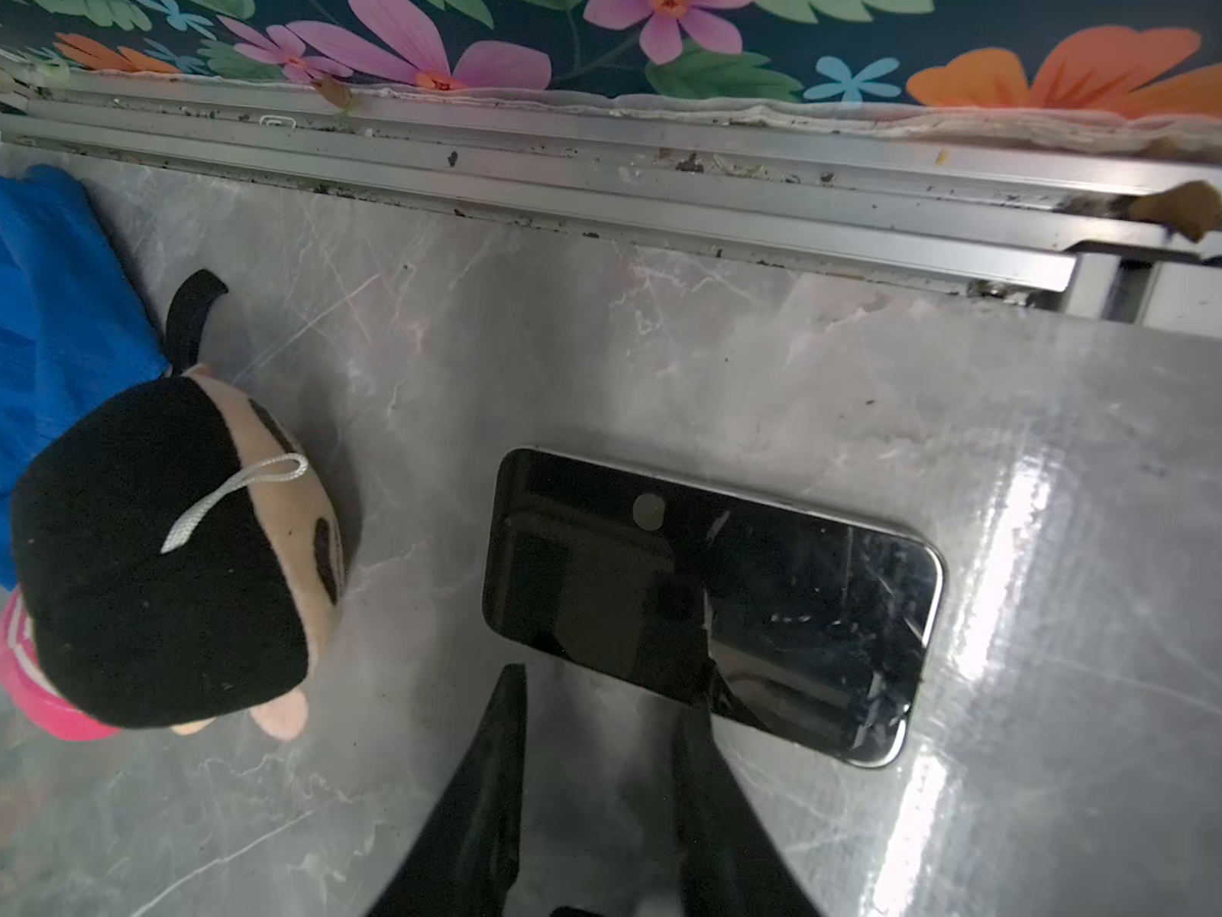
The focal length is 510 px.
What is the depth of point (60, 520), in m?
0.147
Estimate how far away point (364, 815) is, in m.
0.240
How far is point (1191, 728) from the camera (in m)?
0.139
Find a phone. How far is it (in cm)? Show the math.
Location: (754, 606)
Endpoints: (489, 547), (923, 658)
Size in the image = √((923 - 489)² + (658 - 547)²) = 448 px
True size ≈ 14.3 cm
Distance from the camera = focal length × true size / size in the image = 510 × 14.3 / 448 = 16.3 cm
